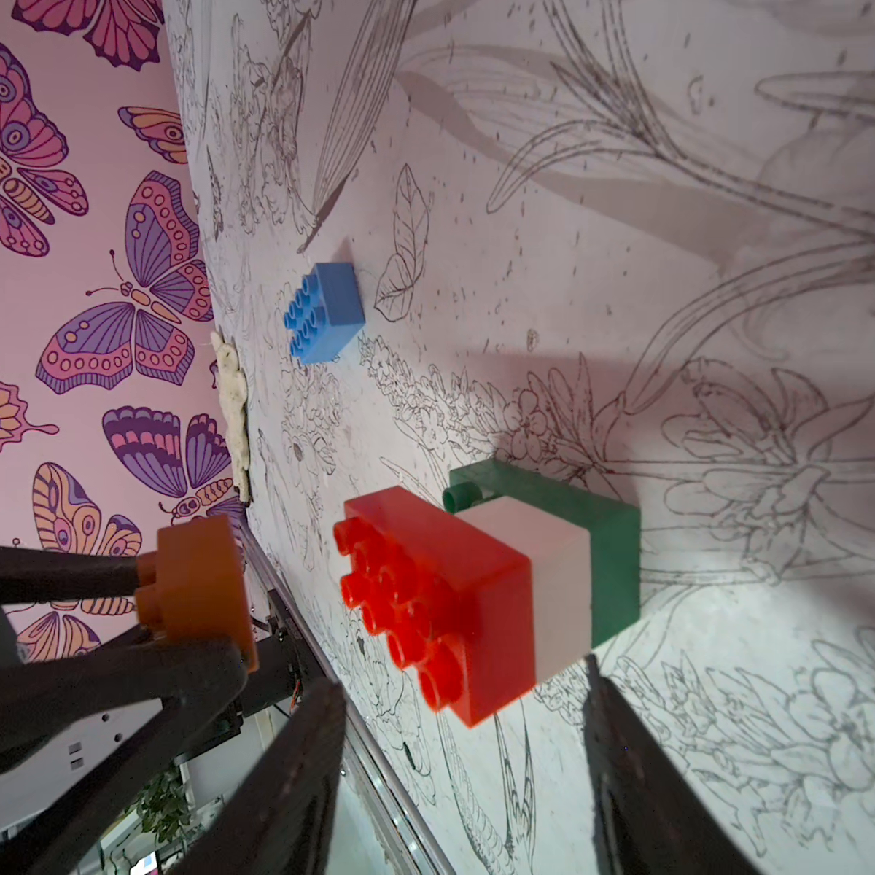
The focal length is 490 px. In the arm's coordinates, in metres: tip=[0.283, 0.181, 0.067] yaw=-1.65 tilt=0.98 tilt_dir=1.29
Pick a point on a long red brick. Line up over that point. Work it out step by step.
Long red brick: at (455, 607)
Spot straight below the gripper: (660, 594)
Gap right in the image ~ -0.010 m
Gap up in the image ~ 0.013 m (measured parallel to the ground, though from here the point appears below the landing spot)
Image right, in the arm's axes = (cos(yaw), sin(yaw)) = (cos(-1.65), sin(-1.65)) = (-0.079, -0.997)
Image up, in the arm's axes = (-sin(yaw), cos(yaw)) = (0.997, -0.079)
Move = gap right * image right + gap up * image up = -0.010 * (-0.079, -0.997) + 0.013 * (0.997, -0.079) = (0.014, 0.009) m
Goal = tip + move = (0.283, 0.181) + (0.014, 0.009) = (0.297, 0.190) m
Distance to move = sqrt(0.014**2 + 0.009**2) = 0.017 m
Lined up already (within 0.02 m)? 0.017 < 0.02, so yes
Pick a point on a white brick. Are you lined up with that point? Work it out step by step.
White brick: at (553, 577)
Spot straight below the gripper: (660, 594)
Gap right in the image ~ -0.007 m
Gap up in the image ~ 0.012 m
Image right, in the arm's axes = (cos(yaw), sin(yaw)) = (cos(-1.65), sin(-1.65)) = (-0.079, -0.997)
Image up, in the arm's axes = (-sin(yaw), cos(yaw)) = (0.997, -0.079)
Move = gap right * image right + gap up * image up = -0.007 * (-0.079, -0.997) + 0.012 * (0.997, -0.079) = (0.013, 0.006) m
Goal = tip + move = (0.283, 0.181) + (0.013, 0.006) = (0.296, 0.187) m
Distance to move = sqrt(0.013**2 + 0.006**2) = 0.014 m
Lined up (within 0.02 m)? 0.014 < 0.02, so yes
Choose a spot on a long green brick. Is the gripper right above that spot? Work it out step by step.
Long green brick: at (577, 514)
Spot straight below the gripper: (660, 594)
Gap right in the image ~ -0.017 m
Gap up in the image ~ 0.018 m
Image right, in the arm's axes = (cos(yaw), sin(yaw)) = (cos(-1.65), sin(-1.65)) = (-0.079, -0.997)
Image up, in the arm's axes = (-sin(yaw), cos(yaw)) = (0.997, -0.079)
Move = gap right * image right + gap up * image up = -0.017 * (-0.079, -0.997) + 0.018 * (0.997, -0.079) = (0.019, 0.016) m
Goal = tip + move = (0.283, 0.181) + (0.019, 0.016) = (0.302, 0.197) m
Distance to move = sqrt(0.019**2 + 0.016**2) = 0.025 m
Lined up (within 0.02 m)? 0.025 >= 0.02, so no
